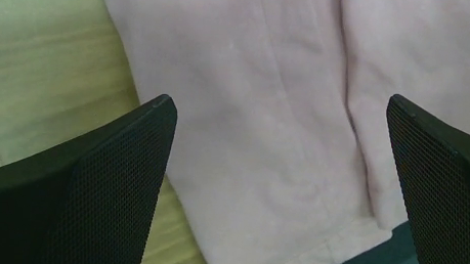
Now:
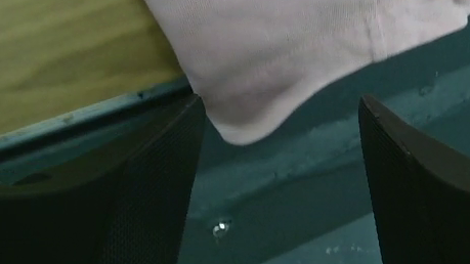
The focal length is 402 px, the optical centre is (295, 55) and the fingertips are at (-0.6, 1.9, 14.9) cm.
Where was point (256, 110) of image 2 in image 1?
out of view
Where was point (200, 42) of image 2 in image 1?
out of view
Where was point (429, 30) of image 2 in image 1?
[368, 242]
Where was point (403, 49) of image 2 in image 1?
[353, 256]
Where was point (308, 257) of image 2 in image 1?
out of view
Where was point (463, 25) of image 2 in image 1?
[390, 237]
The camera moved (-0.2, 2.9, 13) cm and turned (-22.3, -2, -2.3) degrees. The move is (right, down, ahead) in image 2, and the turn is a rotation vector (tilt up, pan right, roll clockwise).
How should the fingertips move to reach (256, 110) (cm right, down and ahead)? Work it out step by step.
Match in image 1: out of view, so can't triangulate
Estimated depth ~ 16.5 cm
Right of the camera = (x - centre x) * depth / focal length = (256 - 295) * 16.5 / 402 = -1.6 cm
Down from the camera = (y - centre y) * depth / focal length = (110 - 55) * 16.5 / 402 = 2.3 cm
Offset = (right, down, depth) - fingertips = (-1.6, 2.3, 16.5) - (-0.6, 1.9, 14.9) = (-1.0, 0.4, 1.6) cm
Between the fingers? maybe
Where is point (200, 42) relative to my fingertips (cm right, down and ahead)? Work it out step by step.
Match in image 1: out of view, so can't triangulate
Estimated depth ~ 14.7 cm
Right of the camera = (x - centre x) * depth / focal length = (200 - 295) * 14.7 / 402 = -3.5 cm
Down from the camera = (y - centre y) * depth / focal length = (42 - 55) * 14.7 / 402 = -0.5 cm
Offset = (right, down, depth) - fingertips = (-3.5, -0.5, 14.7) - (-0.6, 1.9, 14.9) = (-2.9, -2.4, -0.2) cm
Between the fingers? no
